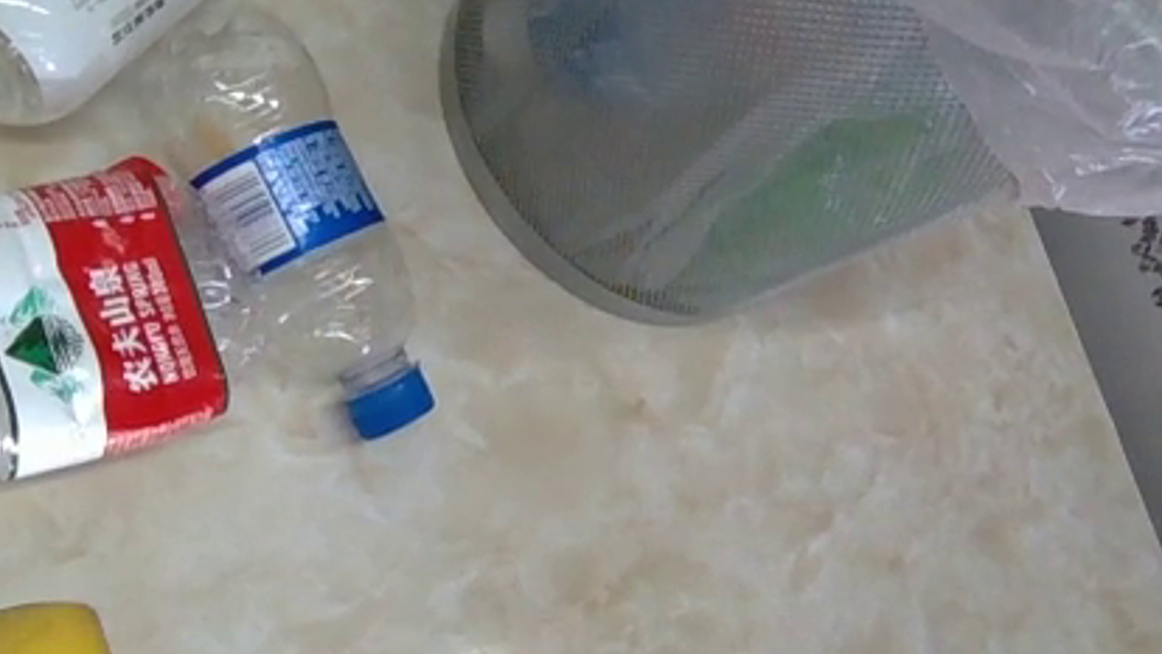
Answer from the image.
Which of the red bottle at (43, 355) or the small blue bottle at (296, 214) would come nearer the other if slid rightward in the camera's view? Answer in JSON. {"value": "the red bottle"}
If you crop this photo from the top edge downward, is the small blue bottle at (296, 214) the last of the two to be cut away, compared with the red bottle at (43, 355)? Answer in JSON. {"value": "no"}
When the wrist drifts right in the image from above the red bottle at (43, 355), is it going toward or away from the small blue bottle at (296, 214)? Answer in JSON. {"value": "toward"}
